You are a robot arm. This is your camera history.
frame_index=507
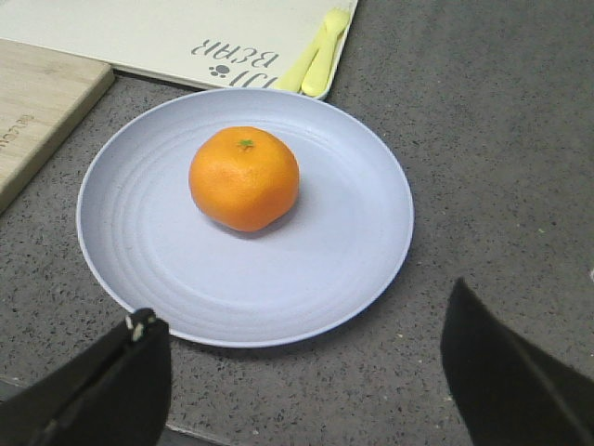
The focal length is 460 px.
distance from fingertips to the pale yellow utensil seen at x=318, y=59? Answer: Roughly 38.6 centimeters.
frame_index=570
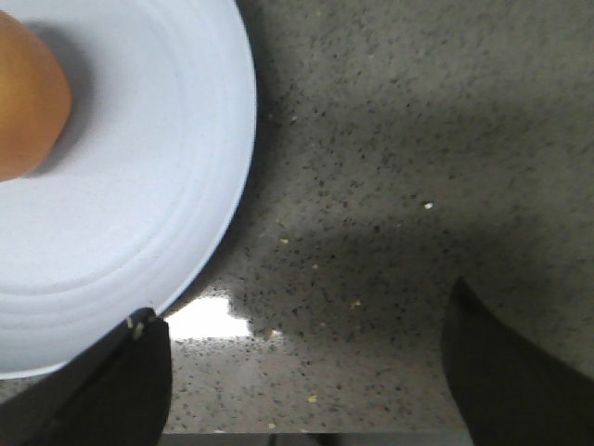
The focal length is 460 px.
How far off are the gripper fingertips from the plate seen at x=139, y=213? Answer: My estimate: 13.2 centimeters.
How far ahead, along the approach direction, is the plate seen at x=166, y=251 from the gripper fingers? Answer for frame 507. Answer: 18.5 centimeters in the pointing direction.
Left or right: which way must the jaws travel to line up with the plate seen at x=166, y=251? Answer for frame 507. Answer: Left, as far as I can tell.
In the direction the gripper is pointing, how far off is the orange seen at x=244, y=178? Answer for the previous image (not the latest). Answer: Roughly 18.0 centimeters ahead of the tips.
